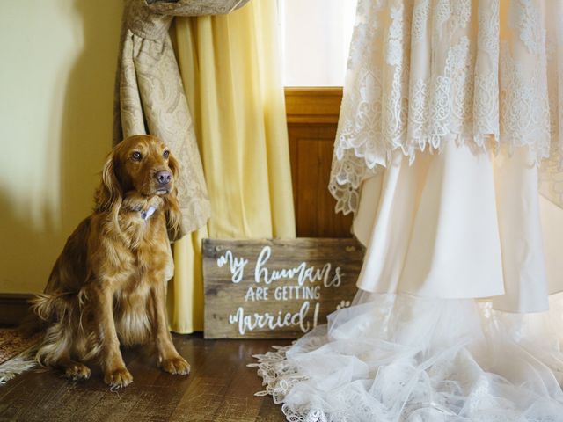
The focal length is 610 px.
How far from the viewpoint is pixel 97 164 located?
6.86 ft

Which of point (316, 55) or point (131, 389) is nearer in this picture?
point (131, 389)

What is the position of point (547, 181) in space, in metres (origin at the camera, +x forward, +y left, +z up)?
(1.61, -0.70, 0.08)

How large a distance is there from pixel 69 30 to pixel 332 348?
1321mm

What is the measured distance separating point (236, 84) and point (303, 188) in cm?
42

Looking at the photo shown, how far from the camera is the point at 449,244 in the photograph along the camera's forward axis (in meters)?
1.56

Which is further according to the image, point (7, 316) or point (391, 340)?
point (7, 316)

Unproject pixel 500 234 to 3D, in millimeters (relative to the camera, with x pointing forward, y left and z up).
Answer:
(1600, -571, -61)

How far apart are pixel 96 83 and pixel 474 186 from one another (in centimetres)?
127

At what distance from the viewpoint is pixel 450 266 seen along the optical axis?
1558mm

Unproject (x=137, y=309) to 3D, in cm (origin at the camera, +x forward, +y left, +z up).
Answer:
(174, 41, -28)

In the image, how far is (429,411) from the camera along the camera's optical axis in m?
1.39

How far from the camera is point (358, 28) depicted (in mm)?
1606

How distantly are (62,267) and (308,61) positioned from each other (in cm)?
101

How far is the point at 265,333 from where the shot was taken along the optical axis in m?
1.96

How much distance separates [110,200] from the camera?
163 cm

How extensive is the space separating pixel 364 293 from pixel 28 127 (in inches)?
49.6

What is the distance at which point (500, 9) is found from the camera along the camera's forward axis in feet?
5.03

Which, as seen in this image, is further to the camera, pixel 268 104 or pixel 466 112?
pixel 268 104

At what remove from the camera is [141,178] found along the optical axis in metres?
1.57

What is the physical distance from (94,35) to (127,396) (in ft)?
3.79
